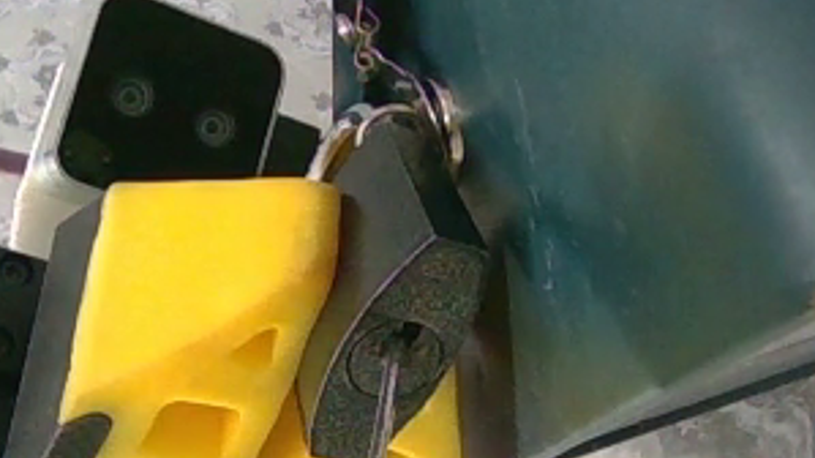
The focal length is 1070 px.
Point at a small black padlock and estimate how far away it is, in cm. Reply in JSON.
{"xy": [415, 257], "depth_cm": 11.1}
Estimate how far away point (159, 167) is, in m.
0.21
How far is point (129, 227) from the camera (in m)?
0.14
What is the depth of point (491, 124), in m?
0.11
